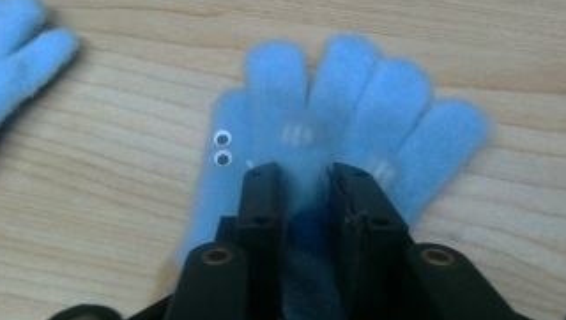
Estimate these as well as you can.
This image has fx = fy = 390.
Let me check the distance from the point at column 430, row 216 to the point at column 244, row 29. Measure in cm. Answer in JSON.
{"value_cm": 10}
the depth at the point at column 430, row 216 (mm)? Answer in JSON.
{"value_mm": 105}
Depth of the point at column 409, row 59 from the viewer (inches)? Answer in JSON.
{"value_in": 5}
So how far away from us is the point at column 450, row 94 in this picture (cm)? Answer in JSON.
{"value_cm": 13}
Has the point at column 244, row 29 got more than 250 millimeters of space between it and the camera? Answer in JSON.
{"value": false}
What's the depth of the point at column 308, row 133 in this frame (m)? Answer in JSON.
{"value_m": 0.10}
